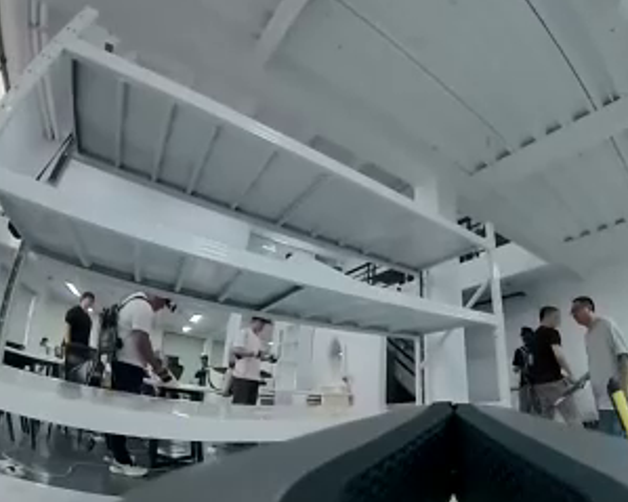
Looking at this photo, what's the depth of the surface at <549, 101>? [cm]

156.0 cm or so.

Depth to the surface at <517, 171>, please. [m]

It's roughly 2.056 m from the lens.

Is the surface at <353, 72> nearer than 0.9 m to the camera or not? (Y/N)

N

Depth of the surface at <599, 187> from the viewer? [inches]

I'd estimate 82.0 in.

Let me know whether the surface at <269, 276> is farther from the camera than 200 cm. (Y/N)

N

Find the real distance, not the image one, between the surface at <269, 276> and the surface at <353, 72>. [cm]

~150.0 cm

